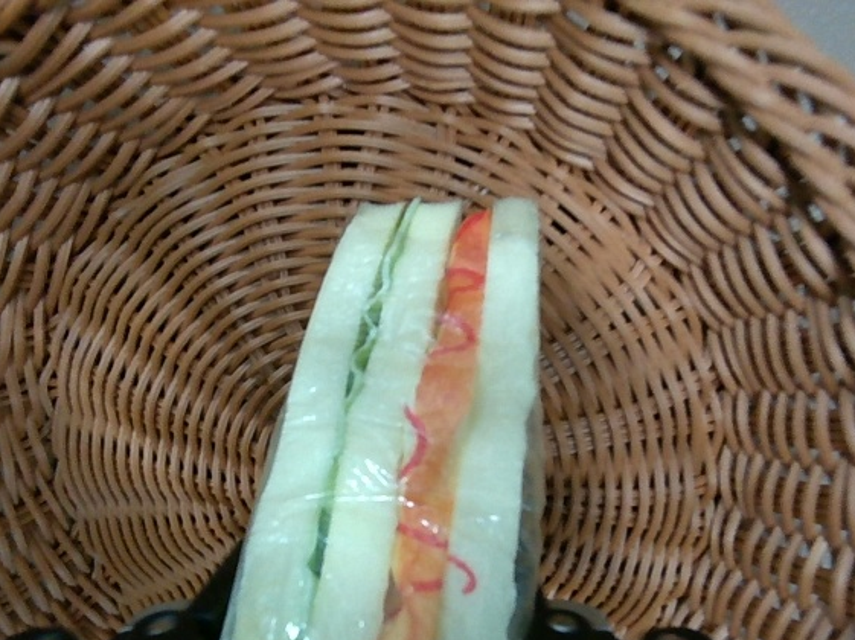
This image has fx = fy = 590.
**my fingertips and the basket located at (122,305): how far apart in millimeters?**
113

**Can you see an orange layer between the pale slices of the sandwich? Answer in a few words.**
Yes, there is one.

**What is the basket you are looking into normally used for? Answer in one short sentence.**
It is used for holding or carrying things.

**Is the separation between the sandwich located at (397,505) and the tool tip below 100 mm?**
Yes.

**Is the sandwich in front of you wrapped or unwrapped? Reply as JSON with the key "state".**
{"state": "wrapped"}

